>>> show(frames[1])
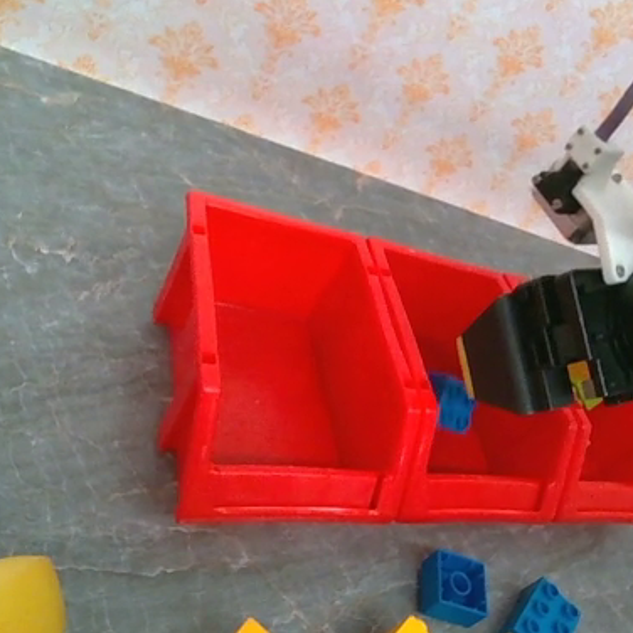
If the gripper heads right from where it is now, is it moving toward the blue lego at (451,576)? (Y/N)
Y
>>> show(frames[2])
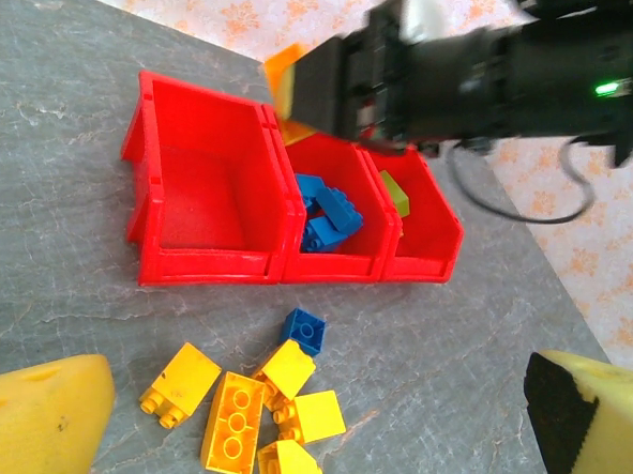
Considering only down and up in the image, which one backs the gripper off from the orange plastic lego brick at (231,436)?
up
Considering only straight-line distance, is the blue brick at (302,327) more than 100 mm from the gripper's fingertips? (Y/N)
Y
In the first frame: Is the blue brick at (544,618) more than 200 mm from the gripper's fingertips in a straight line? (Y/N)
Y
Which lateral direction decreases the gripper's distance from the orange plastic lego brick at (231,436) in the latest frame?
left
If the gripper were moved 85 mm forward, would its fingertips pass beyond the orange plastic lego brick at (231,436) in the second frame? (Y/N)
N
